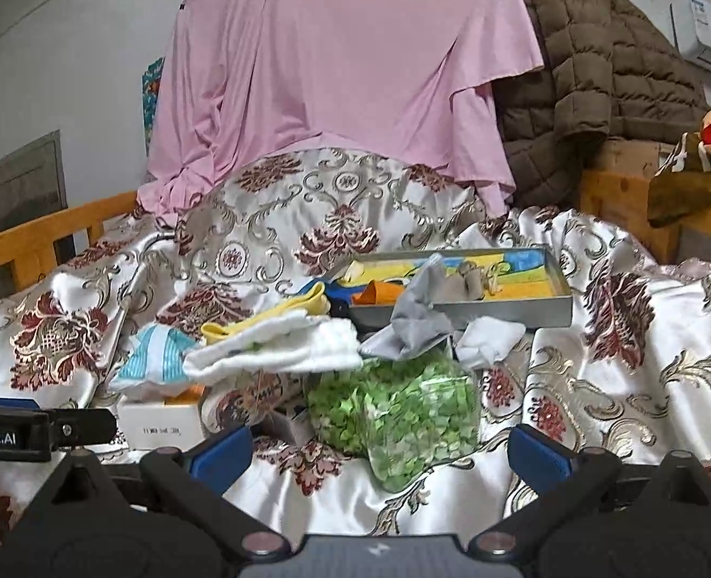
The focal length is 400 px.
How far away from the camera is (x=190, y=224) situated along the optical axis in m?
0.844

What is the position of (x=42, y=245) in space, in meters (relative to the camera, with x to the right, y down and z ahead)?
(-0.634, -0.108, 0.622)

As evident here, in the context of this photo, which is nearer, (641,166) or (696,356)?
(696,356)

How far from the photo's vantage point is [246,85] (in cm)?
115.1

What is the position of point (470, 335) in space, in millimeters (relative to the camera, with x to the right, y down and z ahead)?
(117, 46, 393)

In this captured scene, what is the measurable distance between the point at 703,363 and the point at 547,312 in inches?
7.76

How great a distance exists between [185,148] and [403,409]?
1261mm

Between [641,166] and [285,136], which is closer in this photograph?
[641,166]

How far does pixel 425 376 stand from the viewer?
29.9 cm

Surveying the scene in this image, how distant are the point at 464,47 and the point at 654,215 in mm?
658

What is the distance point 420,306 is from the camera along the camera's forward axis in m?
0.290

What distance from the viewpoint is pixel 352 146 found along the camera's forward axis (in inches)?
37.91

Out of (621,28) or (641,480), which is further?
(621,28)

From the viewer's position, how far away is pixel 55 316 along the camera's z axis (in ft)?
1.238

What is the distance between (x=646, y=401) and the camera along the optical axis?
280 mm

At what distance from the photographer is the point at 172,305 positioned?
0.604m

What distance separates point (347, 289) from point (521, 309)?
1.029 feet

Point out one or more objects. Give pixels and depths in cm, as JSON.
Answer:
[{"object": "white towel", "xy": [273, 346], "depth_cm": 28.3}, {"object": "grey tray", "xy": [482, 308], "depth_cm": 43.3}]
